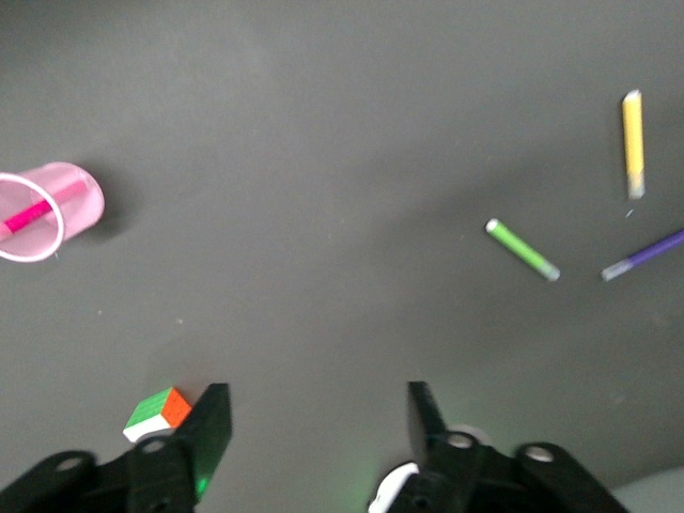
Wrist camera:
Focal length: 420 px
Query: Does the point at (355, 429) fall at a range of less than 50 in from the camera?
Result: yep
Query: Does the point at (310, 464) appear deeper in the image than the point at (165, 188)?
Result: yep
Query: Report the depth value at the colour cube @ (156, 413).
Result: Roughly 22.2 in from the viewpoint.
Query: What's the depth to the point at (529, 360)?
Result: That's 24.9 in.
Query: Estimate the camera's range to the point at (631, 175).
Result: Approximately 20.8 in.
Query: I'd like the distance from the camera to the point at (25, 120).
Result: Roughly 18.3 in.
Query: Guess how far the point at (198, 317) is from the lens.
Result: Approximately 22.5 in.
